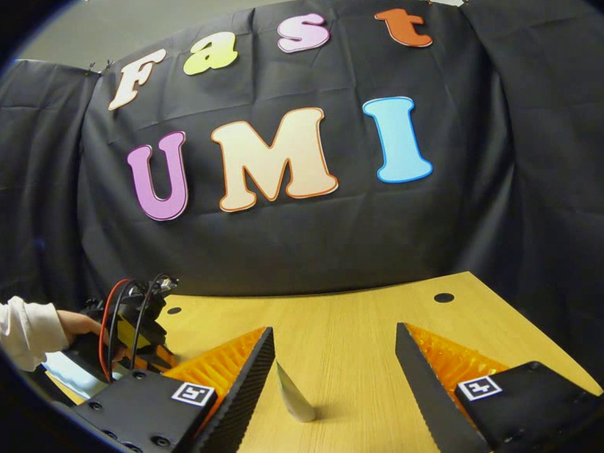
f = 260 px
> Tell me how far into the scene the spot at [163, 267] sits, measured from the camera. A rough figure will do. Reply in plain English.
The camera is 827 mm from the spot at [163, 267].
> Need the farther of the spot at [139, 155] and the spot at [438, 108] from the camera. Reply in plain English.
The spot at [139, 155], it's more distant.
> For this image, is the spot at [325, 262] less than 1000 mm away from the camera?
yes
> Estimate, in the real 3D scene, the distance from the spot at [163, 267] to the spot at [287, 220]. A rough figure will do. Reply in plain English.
It's about 530 mm.
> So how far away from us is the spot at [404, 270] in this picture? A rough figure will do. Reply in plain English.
The depth is 721 mm.
